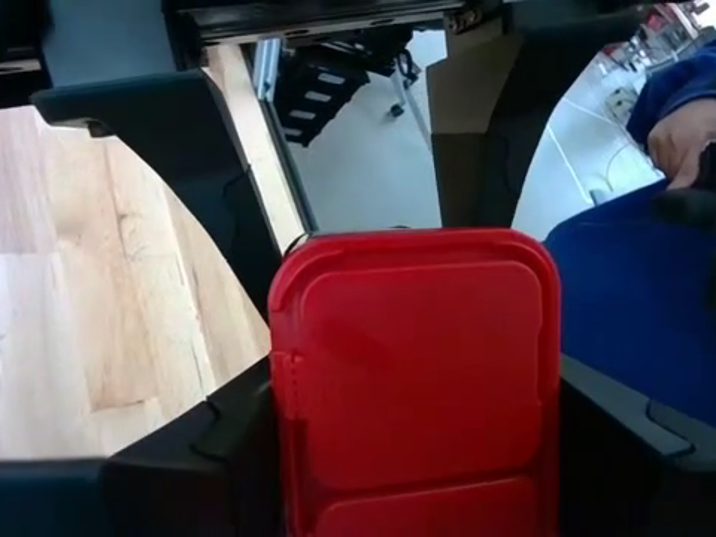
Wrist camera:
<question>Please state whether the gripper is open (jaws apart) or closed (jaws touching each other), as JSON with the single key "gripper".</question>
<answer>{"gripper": "open"}</answer>
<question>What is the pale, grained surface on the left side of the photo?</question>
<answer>It is a wooden surface, such as a tabletop or workbench.</answer>
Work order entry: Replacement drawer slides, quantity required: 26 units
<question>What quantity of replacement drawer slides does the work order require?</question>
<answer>The work order requires 26 units of replacement drawer slides.</answer>
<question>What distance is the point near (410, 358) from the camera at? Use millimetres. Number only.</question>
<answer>72</answer>
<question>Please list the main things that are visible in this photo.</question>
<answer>Red plastic object, black gripper, wooden surface, person's hand, blue material, pale floor</answer>
